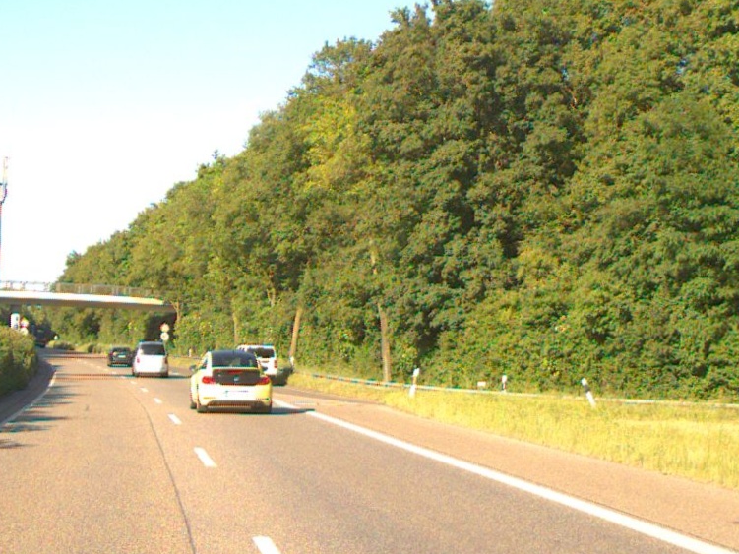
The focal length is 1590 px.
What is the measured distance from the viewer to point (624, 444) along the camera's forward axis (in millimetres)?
24436

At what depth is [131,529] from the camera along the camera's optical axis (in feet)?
43.7

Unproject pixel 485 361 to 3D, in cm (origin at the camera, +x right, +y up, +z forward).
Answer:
(425, -299, 5936)

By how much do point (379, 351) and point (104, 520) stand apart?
57674 mm

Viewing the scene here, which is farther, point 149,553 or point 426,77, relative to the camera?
point 426,77

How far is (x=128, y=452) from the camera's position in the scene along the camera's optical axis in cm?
2348

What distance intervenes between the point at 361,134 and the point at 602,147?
1101 cm

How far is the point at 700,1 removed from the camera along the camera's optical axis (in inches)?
2204

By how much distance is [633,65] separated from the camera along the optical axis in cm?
5711

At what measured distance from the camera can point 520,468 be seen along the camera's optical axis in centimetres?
2144

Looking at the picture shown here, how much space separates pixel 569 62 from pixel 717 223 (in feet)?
53.1

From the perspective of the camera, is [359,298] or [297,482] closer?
[297,482]

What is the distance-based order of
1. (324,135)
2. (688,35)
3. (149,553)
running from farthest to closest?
(324,135)
(688,35)
(149,553)

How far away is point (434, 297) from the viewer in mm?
61213

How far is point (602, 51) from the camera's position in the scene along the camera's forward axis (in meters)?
59.2

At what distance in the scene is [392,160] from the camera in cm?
6499

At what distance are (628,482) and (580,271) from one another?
3795 centimetres

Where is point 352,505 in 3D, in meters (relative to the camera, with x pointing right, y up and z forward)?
(-0.17, -2.20, 16.03)

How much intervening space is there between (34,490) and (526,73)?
45.7 meters

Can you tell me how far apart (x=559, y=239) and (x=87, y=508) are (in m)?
47.6

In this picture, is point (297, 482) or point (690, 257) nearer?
point (297, 482)

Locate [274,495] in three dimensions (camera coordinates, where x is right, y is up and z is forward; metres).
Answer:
(-1.02, -2.22, 16.85)

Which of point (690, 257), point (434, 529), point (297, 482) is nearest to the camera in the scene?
point (434, 529)
